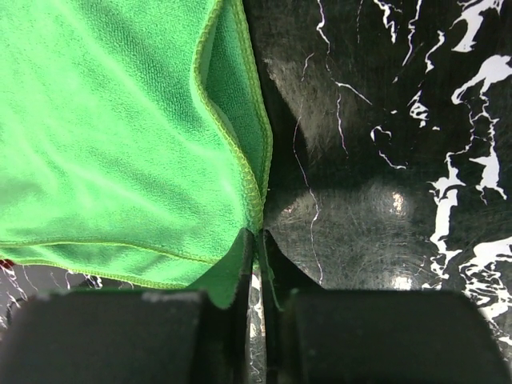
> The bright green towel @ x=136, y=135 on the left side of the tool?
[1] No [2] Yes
2
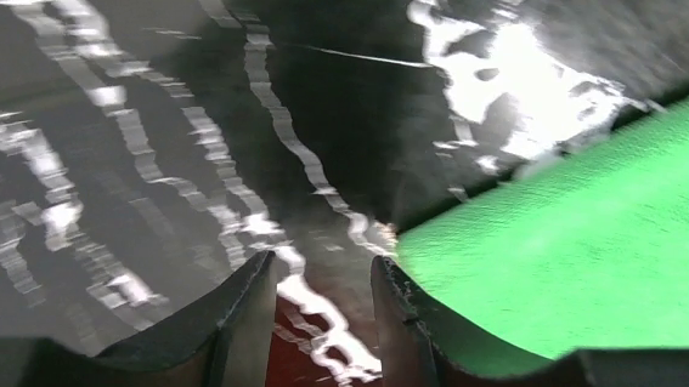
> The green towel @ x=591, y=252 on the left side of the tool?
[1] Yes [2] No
2
